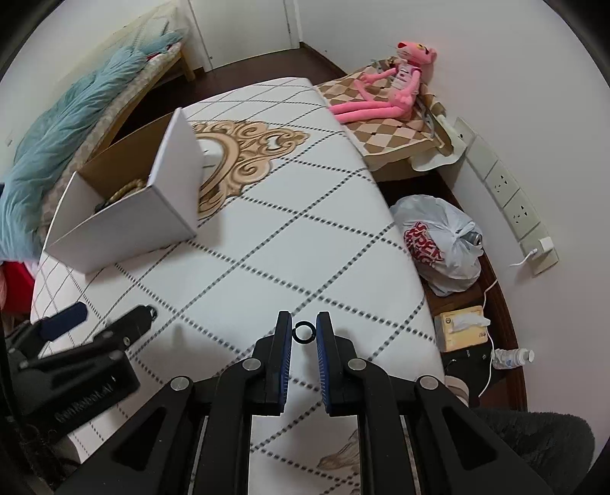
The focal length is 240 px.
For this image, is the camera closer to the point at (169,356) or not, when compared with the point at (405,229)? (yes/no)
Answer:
Yes.
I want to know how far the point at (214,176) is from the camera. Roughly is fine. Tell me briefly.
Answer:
Around 219 millimeters.
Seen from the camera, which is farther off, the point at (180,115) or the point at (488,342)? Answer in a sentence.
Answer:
The point at (488,342) is further away.
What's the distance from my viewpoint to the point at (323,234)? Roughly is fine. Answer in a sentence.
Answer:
It's roughly 176 millimeters from the lens.
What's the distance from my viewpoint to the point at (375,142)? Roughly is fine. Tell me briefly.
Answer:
534 millimeters.
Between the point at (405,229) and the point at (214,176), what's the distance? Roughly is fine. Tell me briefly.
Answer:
Estimated: 444 millimeters.
